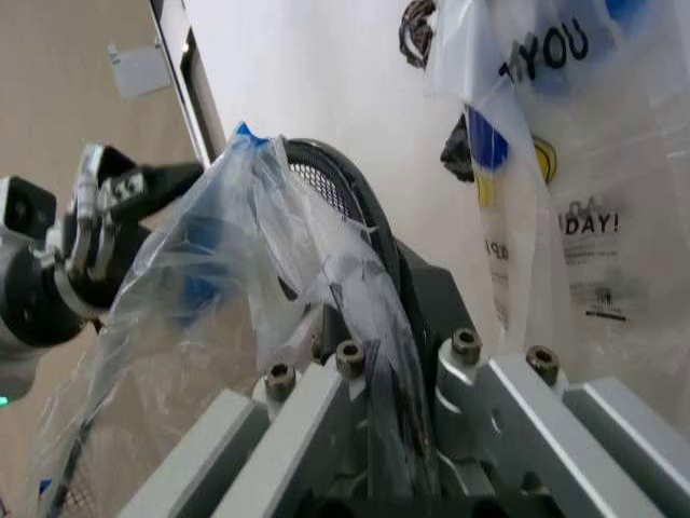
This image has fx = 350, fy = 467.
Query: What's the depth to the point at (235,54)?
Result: 839 millimetres
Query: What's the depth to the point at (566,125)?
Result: 349 millimetres
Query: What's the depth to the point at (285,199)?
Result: 153 millimetres
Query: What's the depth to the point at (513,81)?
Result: 380 millimetres
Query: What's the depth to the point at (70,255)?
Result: 269 millimetres
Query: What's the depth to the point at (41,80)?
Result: 1915 millimetres
